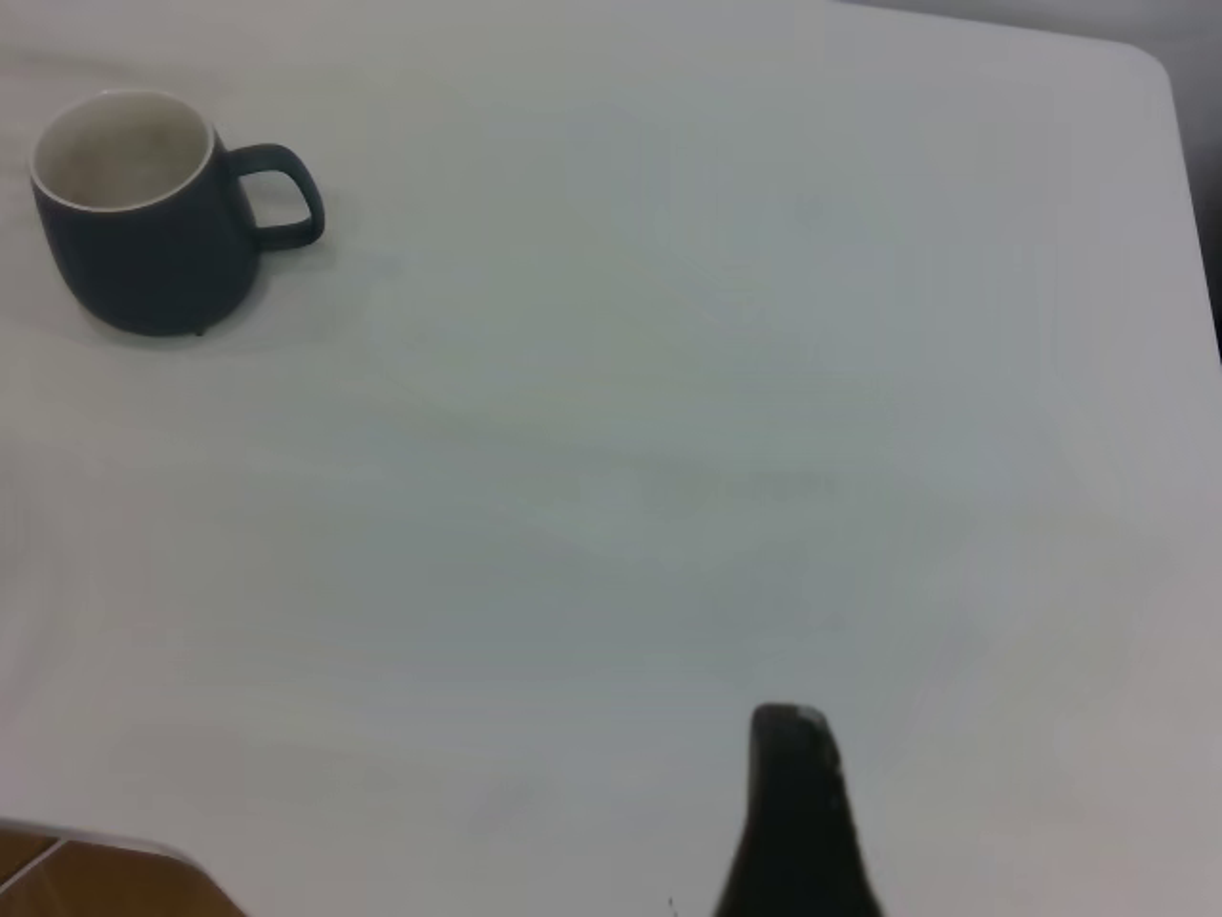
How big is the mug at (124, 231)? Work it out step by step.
Actual size ≈ 10.0 cm
Endpoints: (65, 283), (224, 145)
Apparent size = √((224 − 65)² + (283 − 145)²) = 211 px
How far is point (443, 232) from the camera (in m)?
0.606
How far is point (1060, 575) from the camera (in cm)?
51.6
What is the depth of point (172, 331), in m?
0.557
